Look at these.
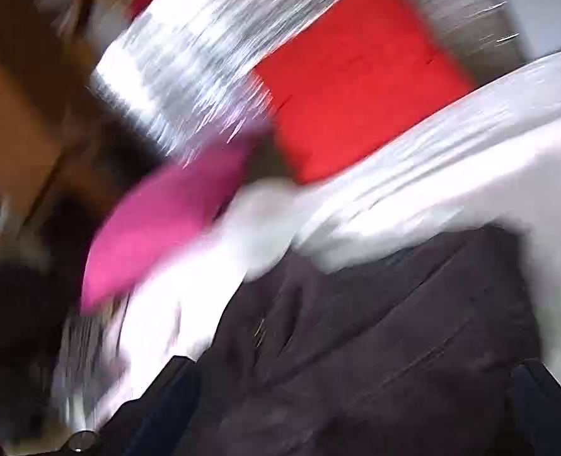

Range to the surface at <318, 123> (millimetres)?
777 mm.
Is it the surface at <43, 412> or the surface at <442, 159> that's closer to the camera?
The surface at <442, 159> is nearer.
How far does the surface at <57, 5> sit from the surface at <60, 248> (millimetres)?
841 mm or so.
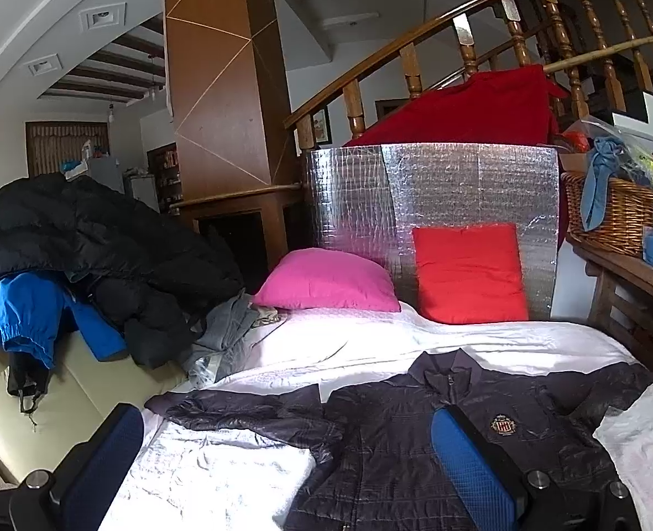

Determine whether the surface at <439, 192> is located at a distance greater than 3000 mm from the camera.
no
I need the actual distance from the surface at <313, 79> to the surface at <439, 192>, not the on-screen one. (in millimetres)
That's roughly 4021 mm.
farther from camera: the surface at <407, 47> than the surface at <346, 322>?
yes
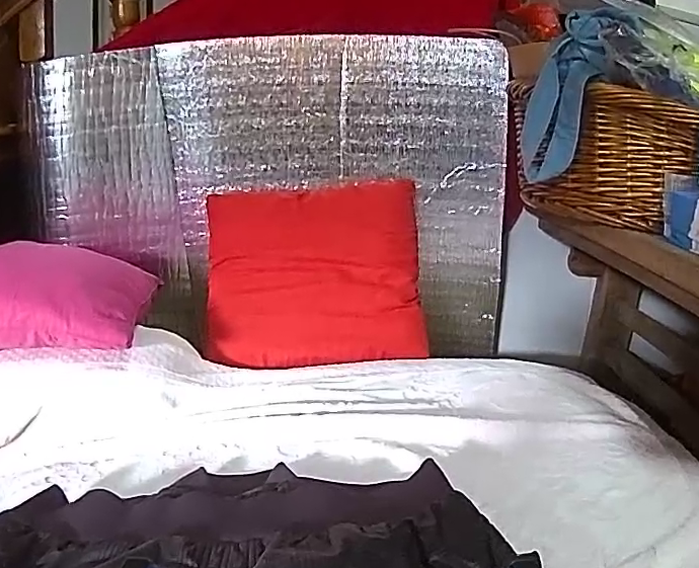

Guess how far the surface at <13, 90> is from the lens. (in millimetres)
I'd estimate 1234 mm.
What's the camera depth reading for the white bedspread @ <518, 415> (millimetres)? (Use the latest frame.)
The camera is 824 mm from the white bedspread @ <518, 415>.
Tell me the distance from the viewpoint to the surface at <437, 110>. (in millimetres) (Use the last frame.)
Depth: 1236 mm.
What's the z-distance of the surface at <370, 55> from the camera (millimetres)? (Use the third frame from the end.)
It's roughly 720 mm from the lens.
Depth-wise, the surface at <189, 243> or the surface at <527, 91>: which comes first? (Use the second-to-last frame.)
the surface at <189, 243>
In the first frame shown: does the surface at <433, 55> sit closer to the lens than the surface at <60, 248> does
yes
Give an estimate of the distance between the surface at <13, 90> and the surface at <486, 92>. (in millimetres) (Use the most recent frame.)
My estimate is 1029 mm.
